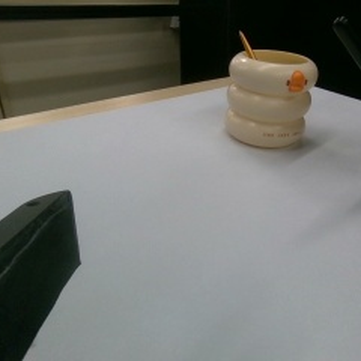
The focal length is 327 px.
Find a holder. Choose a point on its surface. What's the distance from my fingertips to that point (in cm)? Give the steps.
Where the fingertips would meet: at (228, 200), depth: about 11.2 cm
Holder: at (271, 97), depth: about 35.9 cm
Forward = object depth - fingertip depth = 35.9 - 11.2 = 24.7 cm
Right of the fingertips: about 7.1 cm
Down from the fingertips: about -9.9 cm
Distance = sqrt(forward^2 + right^2 + down^2) = sqrt(24.7^2 + 7.1^2 + (-9.9)^2) = 27.5 cm
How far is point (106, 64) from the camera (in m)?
1.589
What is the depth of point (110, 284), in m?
0.209
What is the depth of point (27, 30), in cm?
131.4
